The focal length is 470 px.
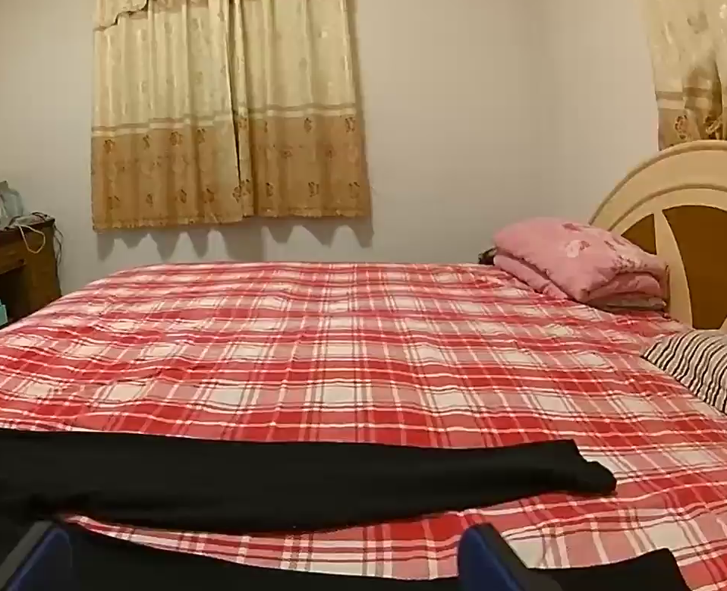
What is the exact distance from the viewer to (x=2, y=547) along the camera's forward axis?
26.9 cm

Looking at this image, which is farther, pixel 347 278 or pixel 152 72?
pixel 152 72

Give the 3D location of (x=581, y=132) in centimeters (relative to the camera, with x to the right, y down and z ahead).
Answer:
(102.1, -77.9, 188.5)

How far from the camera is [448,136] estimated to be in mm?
2362

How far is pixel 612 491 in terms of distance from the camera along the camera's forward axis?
42.8 centimetres

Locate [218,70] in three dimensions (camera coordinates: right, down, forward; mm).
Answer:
(-668, -1211, 2153)

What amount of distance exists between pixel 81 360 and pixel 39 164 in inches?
90.72

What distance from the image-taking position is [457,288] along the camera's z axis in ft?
4.339

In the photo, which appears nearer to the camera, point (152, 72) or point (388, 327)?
point (388, 327)

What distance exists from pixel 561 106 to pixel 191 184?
194.5cm

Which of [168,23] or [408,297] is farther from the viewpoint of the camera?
[168,23]

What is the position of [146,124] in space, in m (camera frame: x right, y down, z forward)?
(-1.108, -0.988, 2.230)

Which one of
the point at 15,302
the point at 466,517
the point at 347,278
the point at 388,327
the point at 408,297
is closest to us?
the point at 466,517

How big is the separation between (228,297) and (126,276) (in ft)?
1.771

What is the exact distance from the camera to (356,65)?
7.431ft

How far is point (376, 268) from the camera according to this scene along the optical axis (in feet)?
5.186

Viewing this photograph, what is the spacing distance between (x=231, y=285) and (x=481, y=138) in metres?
1.706

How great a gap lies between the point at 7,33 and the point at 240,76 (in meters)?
1.722

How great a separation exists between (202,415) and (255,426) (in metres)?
0.078

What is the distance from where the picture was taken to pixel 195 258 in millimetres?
2481

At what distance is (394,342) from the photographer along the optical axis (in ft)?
2.840

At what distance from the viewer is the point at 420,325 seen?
3.189ft

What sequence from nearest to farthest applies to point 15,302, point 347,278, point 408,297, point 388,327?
1. point 388,327
2. point 408,297
3. point 347,278
4. point 15,302
